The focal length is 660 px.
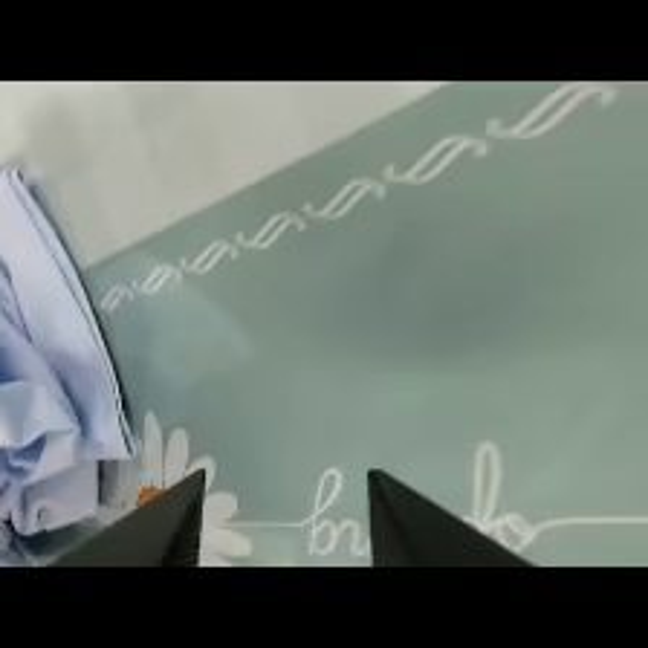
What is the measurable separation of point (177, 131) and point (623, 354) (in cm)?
18.6

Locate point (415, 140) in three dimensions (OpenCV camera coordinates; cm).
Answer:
(4.2, -6.8, 20.6)

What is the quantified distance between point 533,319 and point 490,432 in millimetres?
40

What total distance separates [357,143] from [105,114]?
0.438 feet

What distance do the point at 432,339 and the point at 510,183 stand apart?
0.178 feet

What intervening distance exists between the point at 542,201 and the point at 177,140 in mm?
151

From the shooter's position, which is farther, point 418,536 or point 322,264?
point 322,264

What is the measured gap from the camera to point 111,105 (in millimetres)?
291

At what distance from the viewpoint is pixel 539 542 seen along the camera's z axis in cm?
21.0

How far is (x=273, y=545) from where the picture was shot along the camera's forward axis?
11.53 inches

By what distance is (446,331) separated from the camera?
8.40 inches

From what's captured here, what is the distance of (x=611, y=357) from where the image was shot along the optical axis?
18.3 cm

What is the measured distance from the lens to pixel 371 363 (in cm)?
23.5

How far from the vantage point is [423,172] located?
0.677 ft

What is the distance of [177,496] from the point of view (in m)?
0.171

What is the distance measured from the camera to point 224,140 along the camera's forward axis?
0.256 metres

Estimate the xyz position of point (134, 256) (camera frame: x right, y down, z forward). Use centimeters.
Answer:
(-6.8, -4.8, 30.6)

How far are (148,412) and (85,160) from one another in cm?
12.3

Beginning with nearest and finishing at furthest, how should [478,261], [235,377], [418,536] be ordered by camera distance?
[418,536]
[478,261]
[235,377]

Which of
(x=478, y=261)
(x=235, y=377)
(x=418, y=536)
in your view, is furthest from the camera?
(x=235, y=377)

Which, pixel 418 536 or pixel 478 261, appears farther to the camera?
pixel 478 261

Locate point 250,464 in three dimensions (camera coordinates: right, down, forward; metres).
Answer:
(-0.014, 0.046, 0.289)

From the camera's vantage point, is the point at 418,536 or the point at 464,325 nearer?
the point at 418,536
